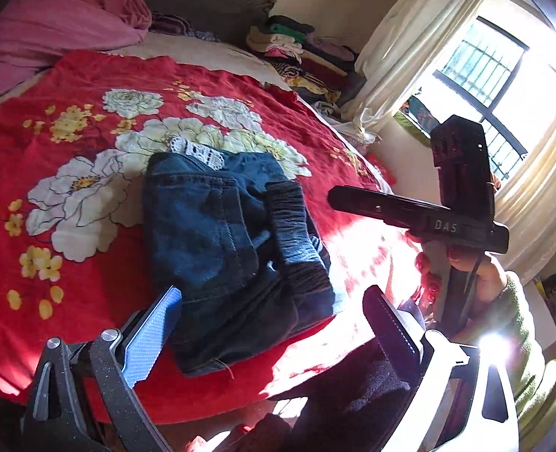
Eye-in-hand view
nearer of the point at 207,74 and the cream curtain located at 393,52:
the point at 207,74
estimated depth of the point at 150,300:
14.9 cm
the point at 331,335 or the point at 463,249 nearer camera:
the point at 463,249
